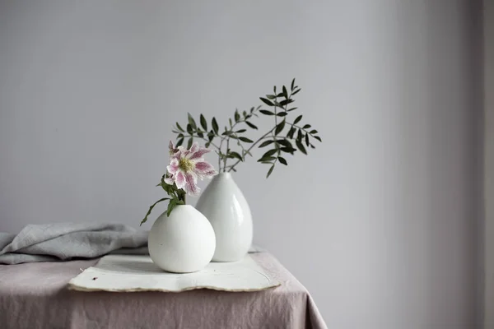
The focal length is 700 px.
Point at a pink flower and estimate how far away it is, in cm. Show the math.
Pixel: (188, 168)
Edges: (179, 187), (200, 146)
Size in the image = sqrt((200 - 179)^2 + (187 - 146)^2) = 46 px
Actual size ≈ 7.1 cm
Depth = focal length * actual size / size in the image = 700 * 7.1 / 46 = 108.0 cm
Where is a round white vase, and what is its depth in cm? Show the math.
Pixel: (227, 217)
Edges: (218, 173), (236, 260)
Size in the image = sqrt((236 - 218)^2 + (260 - 173)^2) = 89 px
Actual size ≈ 14.8 cm
Depth = focal length * actual size / size in the image = 700 * 14.8 / 89 = 116.4 cm
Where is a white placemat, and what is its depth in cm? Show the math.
Pixel: (167, 281)
Edges: (73, 278), (279, 283)
Size in the image = sqrt((279 - 73)^2 + (283 - 278)^2) = 206 px
Actual size ≈ 30.0 cm
Depth = focal length * actual size / size in the image = 700 * 30.0 / 206 = 101.9 cm
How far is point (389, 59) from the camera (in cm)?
148.9
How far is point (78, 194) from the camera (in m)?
1.433
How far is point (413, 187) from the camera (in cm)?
147.4
